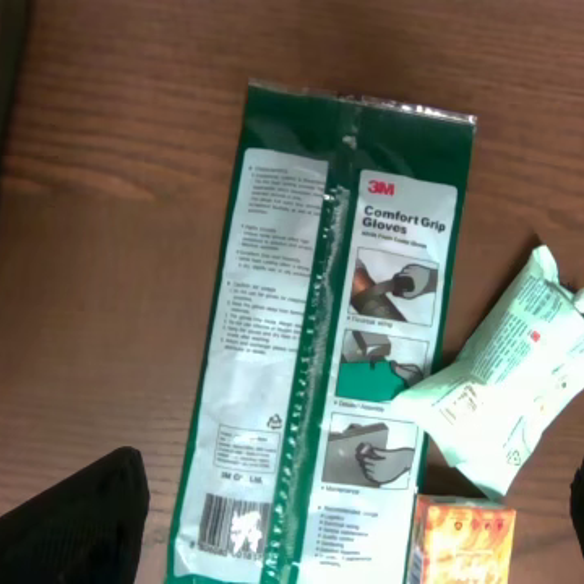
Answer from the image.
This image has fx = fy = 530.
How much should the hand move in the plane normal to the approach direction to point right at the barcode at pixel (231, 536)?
Left 66 mm, down 166 mm
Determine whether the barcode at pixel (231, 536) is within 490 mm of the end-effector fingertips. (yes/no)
Yes
